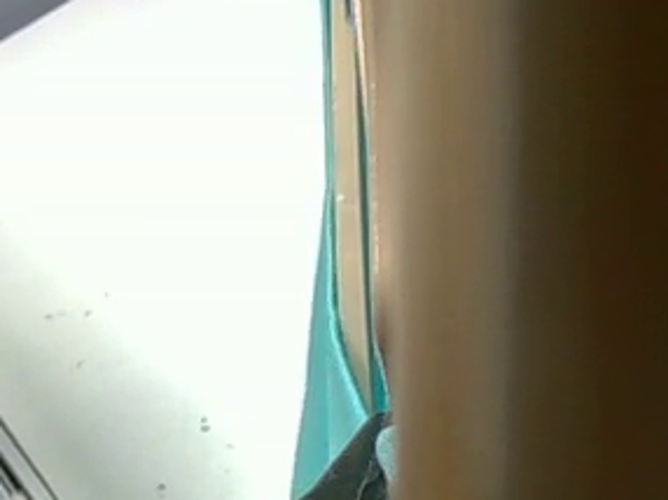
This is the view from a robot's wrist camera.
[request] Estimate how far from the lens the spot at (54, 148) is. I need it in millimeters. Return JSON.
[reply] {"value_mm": 675}
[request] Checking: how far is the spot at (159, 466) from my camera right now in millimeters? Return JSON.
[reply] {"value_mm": 506}
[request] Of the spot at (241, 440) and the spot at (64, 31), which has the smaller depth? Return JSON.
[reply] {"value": "spot at (241, 440)"}
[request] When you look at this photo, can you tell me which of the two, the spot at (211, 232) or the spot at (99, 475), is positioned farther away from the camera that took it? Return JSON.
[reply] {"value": "spot at (211, 232)"}
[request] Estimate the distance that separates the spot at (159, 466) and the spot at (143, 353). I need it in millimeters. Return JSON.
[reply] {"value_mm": 75}
